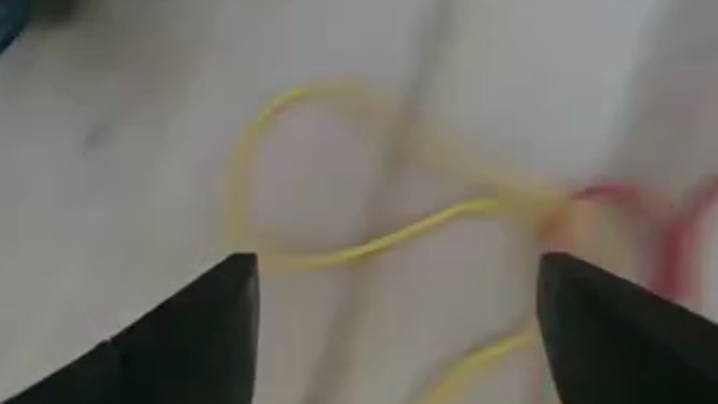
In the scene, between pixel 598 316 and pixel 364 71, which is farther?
pixel 364 71

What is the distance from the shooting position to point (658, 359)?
0.249 ft

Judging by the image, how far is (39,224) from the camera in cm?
15.5

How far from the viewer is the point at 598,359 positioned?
0.088 meters

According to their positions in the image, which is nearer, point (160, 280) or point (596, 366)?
point (596, 366)

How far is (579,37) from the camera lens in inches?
5.97

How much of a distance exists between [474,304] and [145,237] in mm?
75

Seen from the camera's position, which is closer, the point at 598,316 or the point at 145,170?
the point at 598,316

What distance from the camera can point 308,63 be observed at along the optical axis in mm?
152

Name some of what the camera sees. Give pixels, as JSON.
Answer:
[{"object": "yellow rubber band", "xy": [360, 200]}]

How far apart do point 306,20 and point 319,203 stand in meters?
0.041

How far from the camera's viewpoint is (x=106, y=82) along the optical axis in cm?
15.3

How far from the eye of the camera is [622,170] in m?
0.154

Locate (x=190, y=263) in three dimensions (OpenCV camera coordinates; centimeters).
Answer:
(-3.8, 1.4, 15.6)

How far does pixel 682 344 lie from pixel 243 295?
0.052 m

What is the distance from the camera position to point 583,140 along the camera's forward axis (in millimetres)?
153

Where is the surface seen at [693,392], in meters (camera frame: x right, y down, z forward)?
(0.033, 0.018, 0.070)

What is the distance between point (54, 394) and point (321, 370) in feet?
0.323
